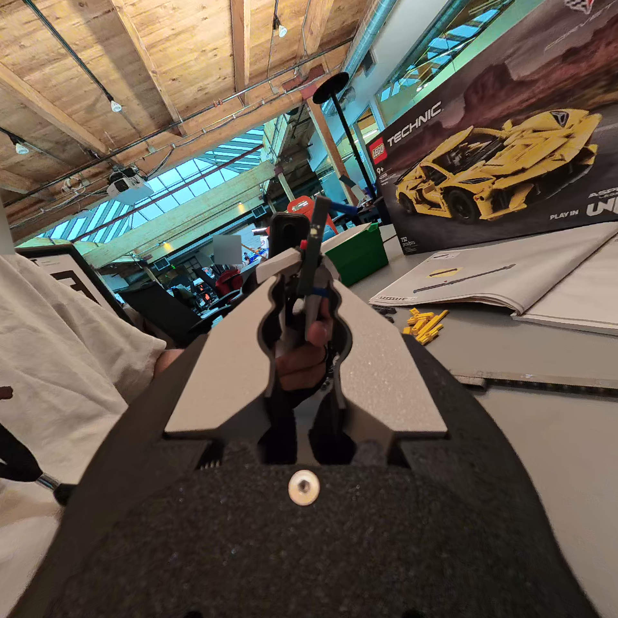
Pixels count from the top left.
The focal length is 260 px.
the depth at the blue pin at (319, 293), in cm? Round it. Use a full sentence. In this image, the depth of the blue pin at (319, 293) is roughly 15 cm.
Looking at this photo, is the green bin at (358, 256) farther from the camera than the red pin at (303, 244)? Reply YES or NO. YES.
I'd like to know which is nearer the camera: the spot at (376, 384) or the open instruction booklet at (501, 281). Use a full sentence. Between the spot at (376, 384) and the open instruction booklet at (501, 281), the one that comes first in depth is the spot at (376, 384).
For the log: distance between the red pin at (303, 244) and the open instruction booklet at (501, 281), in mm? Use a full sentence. The red pin at (303, 244) and the open instruction booklet at (501, 281) are 273 mm apart.
